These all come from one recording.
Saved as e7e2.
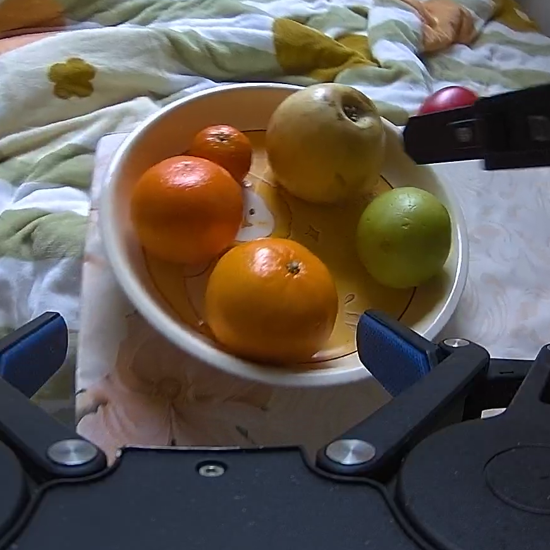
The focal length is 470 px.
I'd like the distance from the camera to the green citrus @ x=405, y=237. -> 210 millimetres
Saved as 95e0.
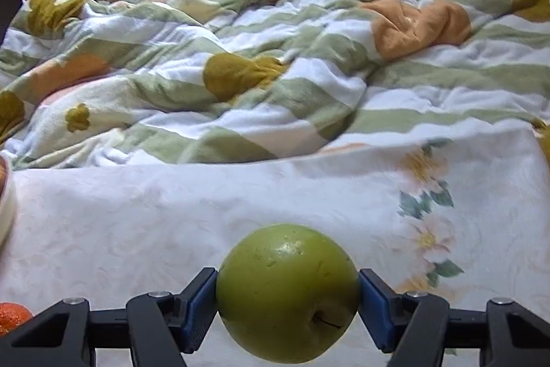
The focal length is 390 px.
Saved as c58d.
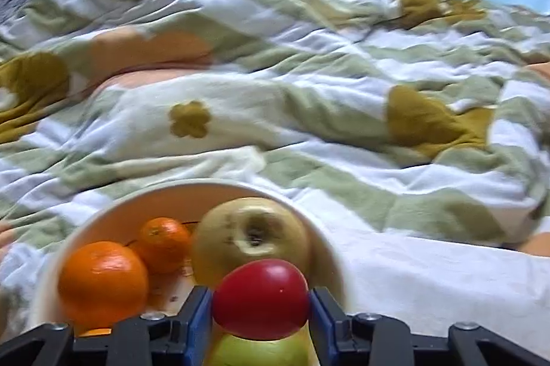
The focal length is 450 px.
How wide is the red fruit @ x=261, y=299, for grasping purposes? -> 30 millimetres
